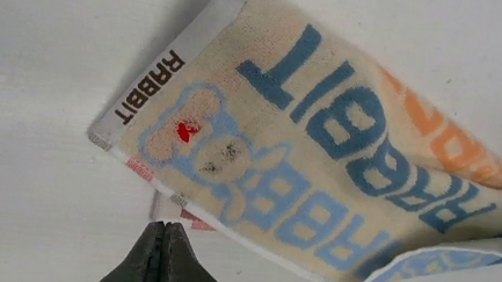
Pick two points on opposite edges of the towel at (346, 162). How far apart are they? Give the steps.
Real span ≈ 13.3 cm
Opposite edges: (274, 260), (404, 86)
Span in the image = √((404 - 274)² + (260 - 86)²) = 217 px
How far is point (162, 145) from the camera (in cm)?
24.2
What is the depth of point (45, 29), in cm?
20.9
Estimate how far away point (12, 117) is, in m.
0.22
